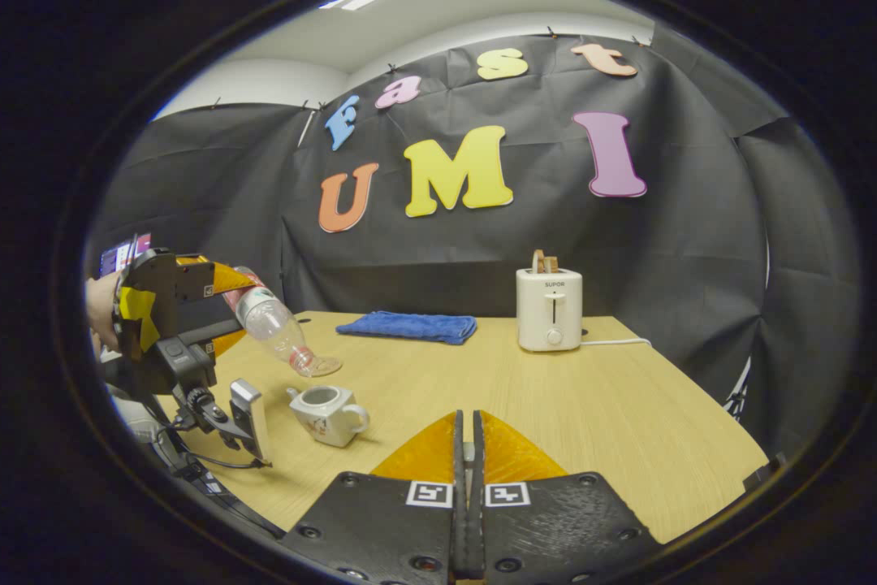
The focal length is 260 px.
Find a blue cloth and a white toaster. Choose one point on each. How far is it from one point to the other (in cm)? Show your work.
Blue cloth: at (434, 327), depth ≈ 60.4 cm
White toaster: at (546, 291), depth ≈ 45.1 cm
Gap in the image plane ≈ 24.0 cm
Depth gap = 60.4 - 45.1 = 15.3 cm
Straight-line distance = sqrt(gap in the image plane^2 + depth gap^2) = sqrt(24.0^2 + 15.3^2) = 28.5 cm
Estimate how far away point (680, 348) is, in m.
0.53
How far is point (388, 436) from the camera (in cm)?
23.9
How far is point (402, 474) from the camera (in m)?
0.07
